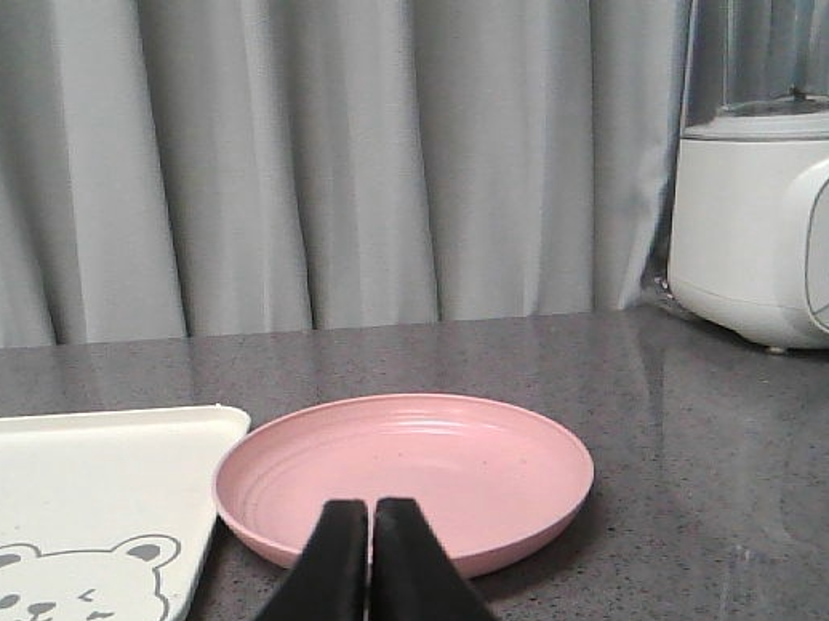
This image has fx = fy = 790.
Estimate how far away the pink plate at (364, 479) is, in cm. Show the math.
Actual size ≈ 19.0 cm
Edges: (217, 472), (586, 491)
Size in pixels = √((586 − 217)² + (491 − 472)²) = 369 px
Depth = focal length × actual size ÷ size in pixels = 790 × 19.0 ÷ 369 = 40.7 cm
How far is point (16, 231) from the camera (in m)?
0.763
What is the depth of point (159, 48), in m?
0.728
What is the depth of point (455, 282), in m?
0.803
